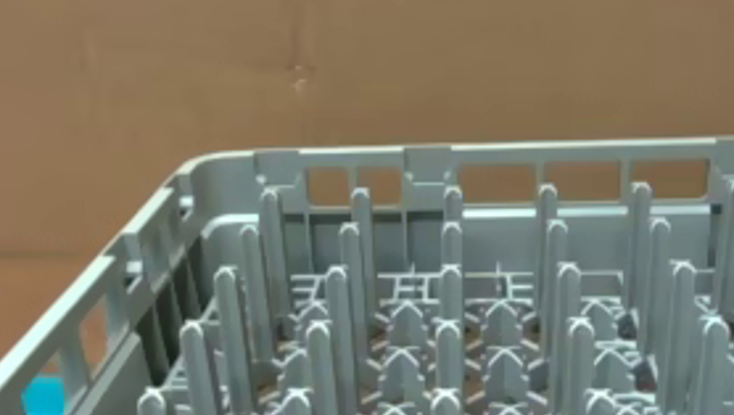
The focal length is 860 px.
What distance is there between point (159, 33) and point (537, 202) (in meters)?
0.285

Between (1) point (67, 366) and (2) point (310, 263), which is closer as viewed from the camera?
(1) point (67, 366)

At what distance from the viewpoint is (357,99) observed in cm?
59.9

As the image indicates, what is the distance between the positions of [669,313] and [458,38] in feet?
0.828

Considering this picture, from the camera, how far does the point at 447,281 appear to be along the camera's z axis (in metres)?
0.509

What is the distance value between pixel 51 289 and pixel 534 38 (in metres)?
0.383

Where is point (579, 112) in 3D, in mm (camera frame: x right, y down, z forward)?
(143, -63, 579)

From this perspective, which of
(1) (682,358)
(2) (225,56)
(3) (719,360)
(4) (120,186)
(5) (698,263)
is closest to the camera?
(3) (719,360)

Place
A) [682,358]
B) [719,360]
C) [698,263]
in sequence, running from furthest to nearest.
1. [698,263]
2. [682,358]
3. [719,360]

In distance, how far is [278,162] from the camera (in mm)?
541

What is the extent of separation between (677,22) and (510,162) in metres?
0.147

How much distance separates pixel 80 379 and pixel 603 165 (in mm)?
341

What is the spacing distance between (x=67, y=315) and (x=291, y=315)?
18.6cm

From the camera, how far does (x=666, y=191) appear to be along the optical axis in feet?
1.821

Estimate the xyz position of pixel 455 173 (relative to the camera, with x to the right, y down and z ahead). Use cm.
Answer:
(5.5, -2.0, 53.0)

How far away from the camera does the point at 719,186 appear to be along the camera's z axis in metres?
0.512

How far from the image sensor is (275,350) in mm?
475

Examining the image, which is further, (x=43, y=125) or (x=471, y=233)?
(x=43, y=125)

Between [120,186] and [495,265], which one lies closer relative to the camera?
[495,265]

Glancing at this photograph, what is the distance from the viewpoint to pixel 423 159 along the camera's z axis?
533 millimetres

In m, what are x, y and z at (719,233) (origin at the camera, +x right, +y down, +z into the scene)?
(0.215, 0.016, 0.515)

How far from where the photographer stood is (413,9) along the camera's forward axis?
1.883ft

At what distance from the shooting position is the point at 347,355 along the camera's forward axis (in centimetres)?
43.2
